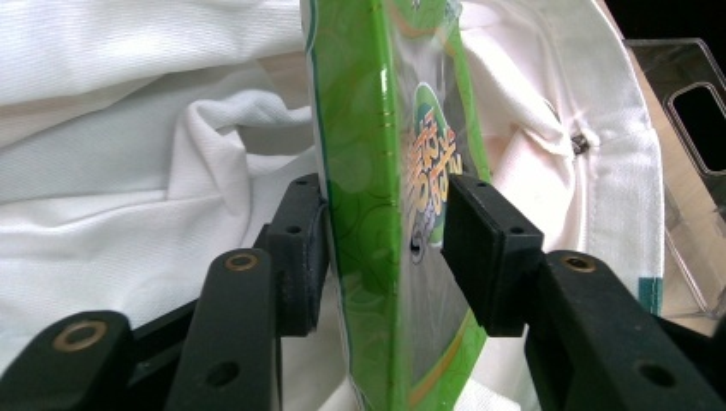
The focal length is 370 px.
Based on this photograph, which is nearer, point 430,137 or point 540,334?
point 540,334

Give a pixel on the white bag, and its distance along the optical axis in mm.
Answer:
(129, 172), 134 mm

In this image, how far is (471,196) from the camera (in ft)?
0.313

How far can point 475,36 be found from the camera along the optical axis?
17.6cm

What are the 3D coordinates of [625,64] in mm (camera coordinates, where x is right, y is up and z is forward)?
(114, 61, 160)

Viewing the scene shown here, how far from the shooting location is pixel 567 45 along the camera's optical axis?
6.65 inches

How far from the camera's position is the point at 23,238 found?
0.106 m

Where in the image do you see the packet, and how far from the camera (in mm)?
[368,172], 81 mm

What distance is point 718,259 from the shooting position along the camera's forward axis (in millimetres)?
395

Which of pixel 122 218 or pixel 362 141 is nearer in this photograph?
pixel 362 141

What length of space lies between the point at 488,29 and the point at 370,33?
12.8 centimetres

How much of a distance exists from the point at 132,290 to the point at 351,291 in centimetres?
7.3

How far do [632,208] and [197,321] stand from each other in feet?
0.569

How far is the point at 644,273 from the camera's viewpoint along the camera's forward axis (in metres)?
0.142

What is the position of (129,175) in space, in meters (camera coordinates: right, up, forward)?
(-0.084, 0.011, 0.133)

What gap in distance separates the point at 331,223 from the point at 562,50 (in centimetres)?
15.0

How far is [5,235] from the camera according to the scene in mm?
104

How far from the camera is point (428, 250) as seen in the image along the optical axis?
105mm

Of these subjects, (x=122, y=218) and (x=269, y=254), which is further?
(x=122, y=218)
